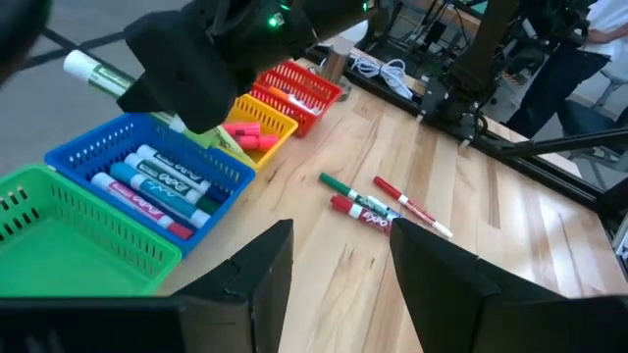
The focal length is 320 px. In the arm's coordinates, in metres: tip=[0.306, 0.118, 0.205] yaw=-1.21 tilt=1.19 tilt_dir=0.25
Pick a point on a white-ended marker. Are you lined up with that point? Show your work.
White-ended marker: pixel (93, 73)
Where the gripper would land, going straight down: below the picture
Gap right in the picture ≈ -0.166 m
Gap up in the picture ≈ 0.156 m
Picture right, in the arm's axes = (cos(yaw), sin(yaw)) = (cos(-1.21), sin(-1.21)) = (0.353, -0.936)
Picture up, in the arm's axes = (-sin(yaw), cos(yaw)) = (0.936, 0.353)
Move = gap right × picture right + gap up × picture up = -0.166 × (0.353, -0.936) + 0.156 × (0.936, 0.353) = (0.087, 0.210) m
Goal = tip + move = (0.306, 0.118) + (0.087, 0.210) = (0.393, 0.328) m
Length of the move = √(0.087² + 0.210²) = 0.227 m
Lined up (within 0.02 m)? 0.227 ≥ 0.02, so no
